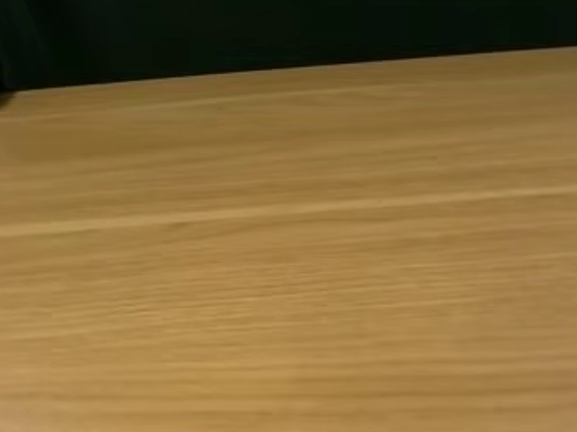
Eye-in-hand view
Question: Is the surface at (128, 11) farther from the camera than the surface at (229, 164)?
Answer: Yep.

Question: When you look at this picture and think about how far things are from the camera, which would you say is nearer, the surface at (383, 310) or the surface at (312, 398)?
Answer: The surface at (312, 398).

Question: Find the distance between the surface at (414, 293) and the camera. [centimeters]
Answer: 35.4 centimetres.

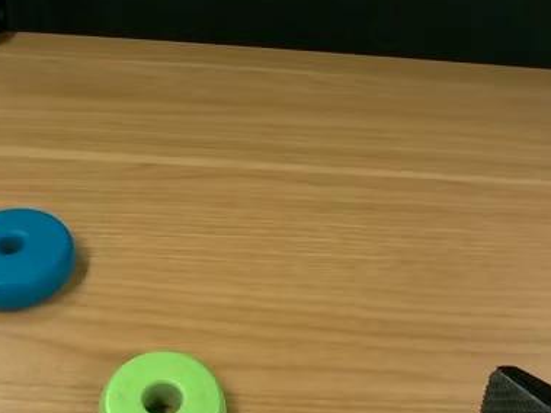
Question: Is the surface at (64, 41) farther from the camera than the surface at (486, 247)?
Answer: Yep.

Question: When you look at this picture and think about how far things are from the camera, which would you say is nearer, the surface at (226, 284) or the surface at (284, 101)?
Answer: The surface at (226, 284).

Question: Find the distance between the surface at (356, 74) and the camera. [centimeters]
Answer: 58.1 centimetres.

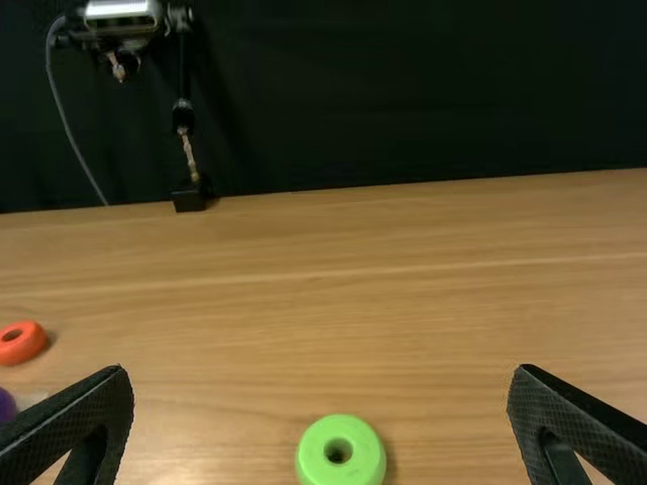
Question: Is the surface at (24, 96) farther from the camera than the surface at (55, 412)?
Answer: Yep.

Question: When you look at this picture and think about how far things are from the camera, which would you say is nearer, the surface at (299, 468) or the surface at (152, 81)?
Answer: The surface at (299, 468).

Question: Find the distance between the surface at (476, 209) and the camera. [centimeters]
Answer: 52.1 centimetres.

